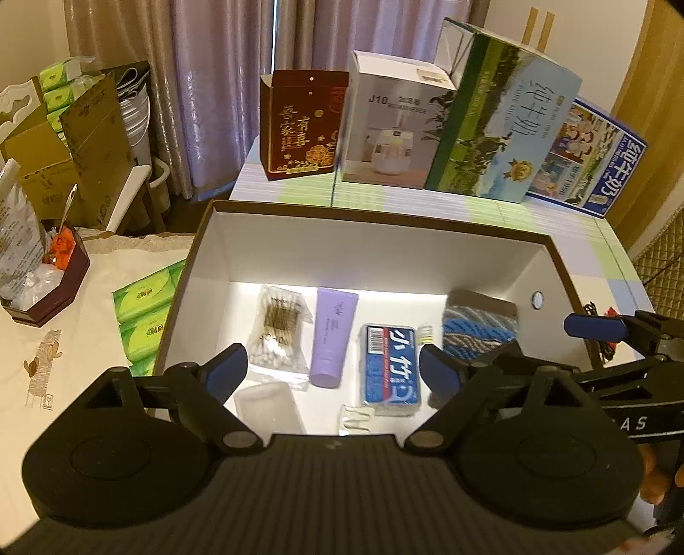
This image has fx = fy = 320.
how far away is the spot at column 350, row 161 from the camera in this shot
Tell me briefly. The camera is 44.6 cm from the spot at column 350, row 161.
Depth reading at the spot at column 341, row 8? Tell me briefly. The spot at column 341, row 8 sits about 87.8 cm away.
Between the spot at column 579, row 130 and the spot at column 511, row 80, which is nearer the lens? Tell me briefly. The spot at column 511, row 80, I think.
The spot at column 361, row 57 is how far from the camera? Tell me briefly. Somewhere near 36.1 cm.
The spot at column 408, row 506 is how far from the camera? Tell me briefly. About 4.2 cm from the camera.
